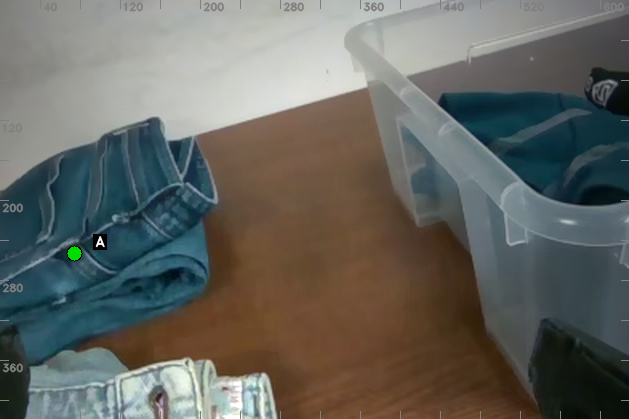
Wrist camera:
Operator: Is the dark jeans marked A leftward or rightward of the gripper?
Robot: Left.
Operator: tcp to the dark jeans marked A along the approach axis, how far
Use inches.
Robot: 8.8 inches.
